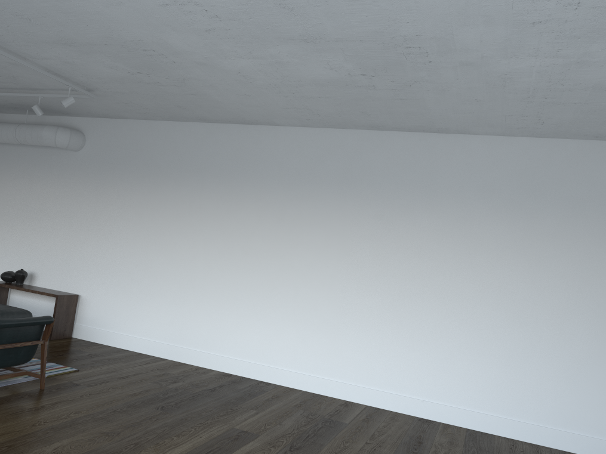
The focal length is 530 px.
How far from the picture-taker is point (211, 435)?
4431 mm

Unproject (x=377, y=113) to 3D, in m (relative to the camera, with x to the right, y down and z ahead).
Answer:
(0.80, -1.22, 5.71)

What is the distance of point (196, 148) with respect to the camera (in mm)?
7237

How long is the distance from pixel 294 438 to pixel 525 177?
364 cm

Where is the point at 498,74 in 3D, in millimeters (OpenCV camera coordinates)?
(1551, -1209, 4204)

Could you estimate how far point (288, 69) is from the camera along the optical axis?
15.5 feet

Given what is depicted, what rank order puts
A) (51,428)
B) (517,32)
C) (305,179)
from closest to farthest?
(517,32) → (51,428) → (305,179)

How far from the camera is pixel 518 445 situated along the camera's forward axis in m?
5.32

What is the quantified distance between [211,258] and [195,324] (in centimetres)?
90

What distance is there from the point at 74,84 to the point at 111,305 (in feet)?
9.97

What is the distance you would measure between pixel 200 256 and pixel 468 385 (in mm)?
3658

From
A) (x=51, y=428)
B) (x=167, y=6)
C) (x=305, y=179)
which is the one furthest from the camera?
(x=305, y=179)

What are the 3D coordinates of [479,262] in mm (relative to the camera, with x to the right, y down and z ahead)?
(1950, 389, 5839)

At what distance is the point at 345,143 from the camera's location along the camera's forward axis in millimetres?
6512

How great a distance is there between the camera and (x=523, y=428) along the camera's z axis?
5.51 meters

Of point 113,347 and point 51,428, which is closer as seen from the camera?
point 51,428

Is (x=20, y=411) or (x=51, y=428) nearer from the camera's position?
(x=51, y=428)

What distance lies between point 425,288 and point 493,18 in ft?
11.0

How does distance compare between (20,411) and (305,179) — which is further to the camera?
(305,179)

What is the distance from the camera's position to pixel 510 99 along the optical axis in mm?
4726

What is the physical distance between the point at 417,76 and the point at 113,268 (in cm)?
508

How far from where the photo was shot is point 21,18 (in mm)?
4414

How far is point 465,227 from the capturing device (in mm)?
5928
